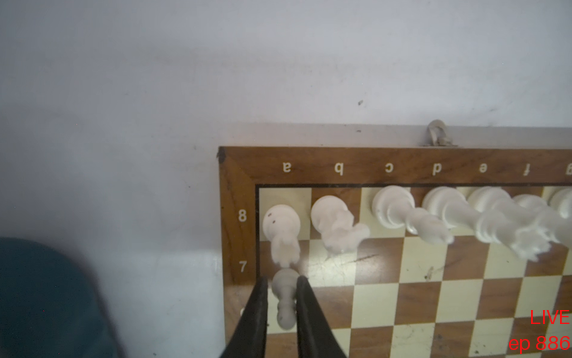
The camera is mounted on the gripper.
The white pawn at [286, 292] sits 0.092 meters from the camera.
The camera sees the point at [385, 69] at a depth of 0.107 meters.
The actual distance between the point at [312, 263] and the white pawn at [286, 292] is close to 0.021 meters.
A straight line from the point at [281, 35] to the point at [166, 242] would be 0.119 meters long.
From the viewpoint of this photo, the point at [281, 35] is 0.099 meters away.
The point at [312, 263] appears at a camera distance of 0.106 meters.
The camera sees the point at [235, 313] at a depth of 0.108 meters.
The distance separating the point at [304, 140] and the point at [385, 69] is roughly 0.056 meters.
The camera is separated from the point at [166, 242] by 0.113 meters.
